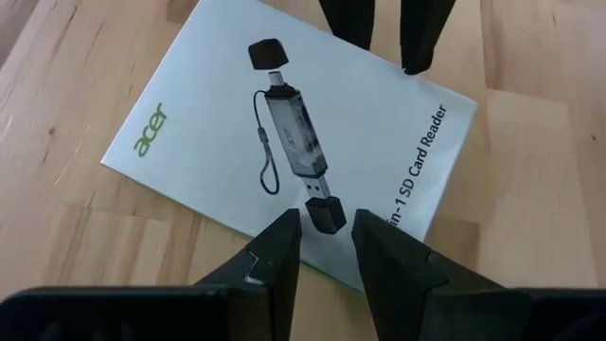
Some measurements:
**Estimate the distance between the camera and the point at <369, 122>. In m, please. A rough figure will do.**
The camera sees the point at <369, 122> at a depth of 0.11 m.

**Tell me the distance from the viewpoint to the flat white card-reader box seen at <283, 123>. In m, please. A rough figure will do.**
Measured from the camera, the flat white card-reader box seen at <283, 123> is 0.10 m away.

**How much distance separates the camera from the point at <393, 217>? In m, please. A rough figure will do.**
The distance from the camera to the point at <393, 217> is 0.10 m.

**Estimate the real-world distance between the point at <161, 179> and the flat white card-reader box seen at <283, 123>. In m, please. A rough figure will do.**
The distance from the point at <161, 179> to the flat white card-reader box seen at <283, 123> is 0.04 m.

**Give me the difference in range between the point at <398, 64> and the point at <372, 292>, the first being farther. In m, please. A rough figure will do.**
The depth of the point at <398, 64> minus the depth of the point at <372, 292> comes out to 0.03 m.

**what depth is the point at <490, 263> at
In m, please. A rough figure will do.**
The point at <490, 263> appears at a camera distance of 0.10 m.

